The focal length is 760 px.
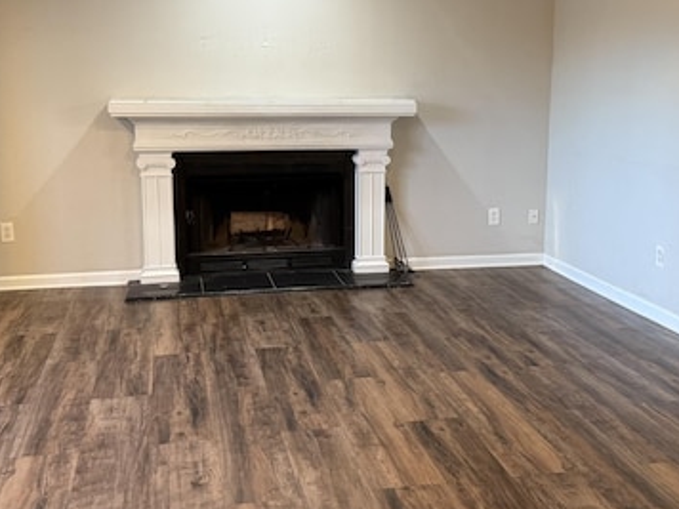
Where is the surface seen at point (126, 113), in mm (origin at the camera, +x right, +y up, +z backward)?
(-1331, 887, -4765)

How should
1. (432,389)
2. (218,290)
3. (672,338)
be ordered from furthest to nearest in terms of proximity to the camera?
1. (218,290)
2. (672,338)
3. (432,389)

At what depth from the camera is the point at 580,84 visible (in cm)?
518

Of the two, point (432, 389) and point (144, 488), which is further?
point (432, 389)

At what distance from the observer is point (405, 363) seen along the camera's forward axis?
3813 millimetres

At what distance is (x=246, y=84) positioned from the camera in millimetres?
5175

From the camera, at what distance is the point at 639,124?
178 inches

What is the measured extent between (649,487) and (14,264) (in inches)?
161

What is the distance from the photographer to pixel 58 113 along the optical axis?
16.3 feet

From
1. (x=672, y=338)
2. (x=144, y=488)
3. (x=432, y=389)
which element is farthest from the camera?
(x=672, y=338)

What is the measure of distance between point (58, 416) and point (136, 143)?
7.19ft

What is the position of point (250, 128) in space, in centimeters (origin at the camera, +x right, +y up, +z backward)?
(-58, 83, -500)

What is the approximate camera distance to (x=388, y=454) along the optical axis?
114 inches

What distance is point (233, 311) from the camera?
15.2 feet

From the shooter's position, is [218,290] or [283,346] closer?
[283,346]

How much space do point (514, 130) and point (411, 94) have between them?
832 millimetres

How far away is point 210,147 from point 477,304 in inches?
78.3

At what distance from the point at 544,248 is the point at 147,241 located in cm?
291

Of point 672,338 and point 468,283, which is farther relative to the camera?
point 468,283

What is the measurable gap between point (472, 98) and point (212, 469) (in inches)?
141

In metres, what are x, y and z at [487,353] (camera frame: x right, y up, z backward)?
(0.76, -0.50, -3.94)

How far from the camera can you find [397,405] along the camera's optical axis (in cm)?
332

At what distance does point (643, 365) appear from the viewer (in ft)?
12.4
